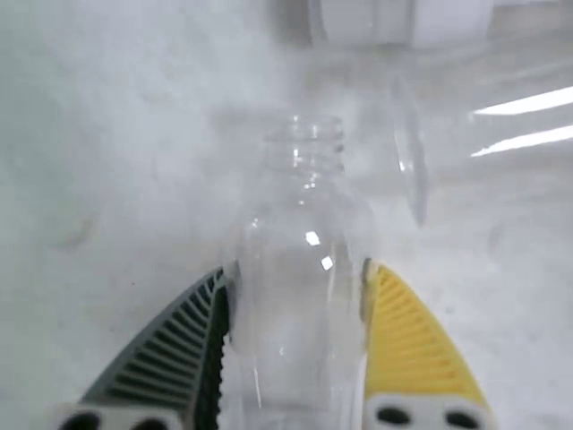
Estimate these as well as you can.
[request] How far does point (24, 209) lie from the point of view of this shot?
[reply] 14.5 cm
[request] Report the point-to-point distance between point (124, 147) and point (119, 63).
[reply] 2.6 cm
[request] Need depth of point (543, 56) from the camera.
[reply] 11.4 cm
[request] Give the depth of point (124, 147) relative to the camera.
[reply] 13.5 cm
[request] Checking: how far is point (543, 56) from point (192, 90)?
[reply] 10.4 cm
[request] Can you estimate how far point (24, 209) is from point (87, 167)?
[reply] 3.0 cm
[request] Camera-to-point (119, 63) range?
[reply] 12.9 cm
[request] Estimate the distance from the camera to point (87, 167).
[reply] 13.9 cm
